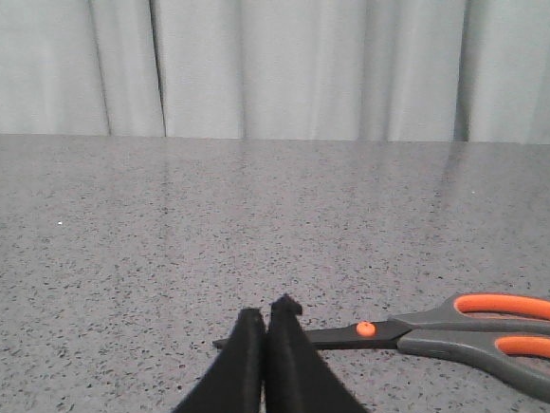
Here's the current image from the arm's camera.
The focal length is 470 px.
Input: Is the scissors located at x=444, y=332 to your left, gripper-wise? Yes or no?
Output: no
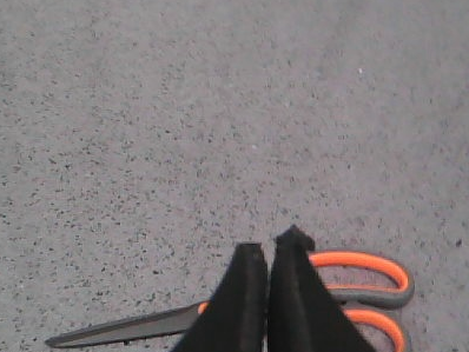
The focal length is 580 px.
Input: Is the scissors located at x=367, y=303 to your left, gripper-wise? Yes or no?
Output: no
